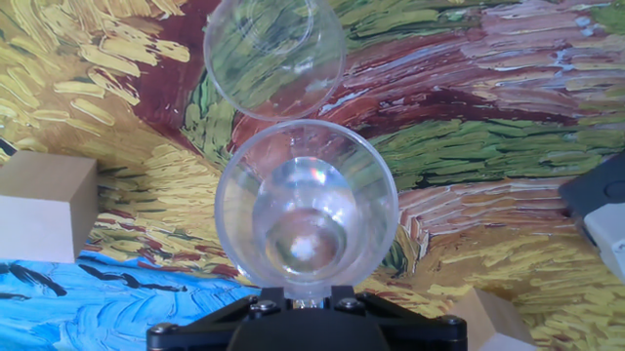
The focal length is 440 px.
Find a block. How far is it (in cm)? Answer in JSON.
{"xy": [44, 204], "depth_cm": 30.6}
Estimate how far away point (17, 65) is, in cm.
31.3
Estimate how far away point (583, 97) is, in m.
0.37
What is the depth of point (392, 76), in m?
0.34
